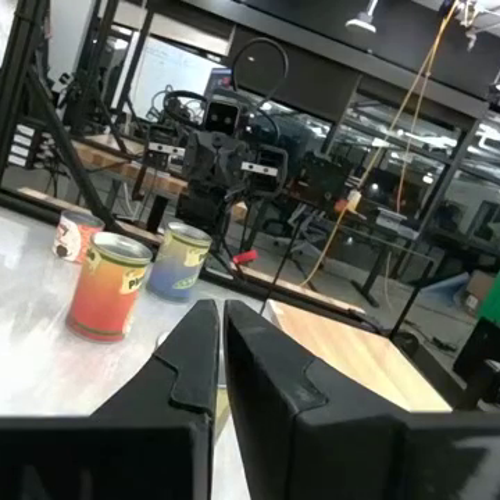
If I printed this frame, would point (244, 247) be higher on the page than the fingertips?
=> yes
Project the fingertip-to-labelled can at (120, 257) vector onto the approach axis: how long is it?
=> 0.316 m
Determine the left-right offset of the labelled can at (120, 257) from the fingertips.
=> left: 0.077 m
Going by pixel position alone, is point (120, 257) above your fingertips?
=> yes
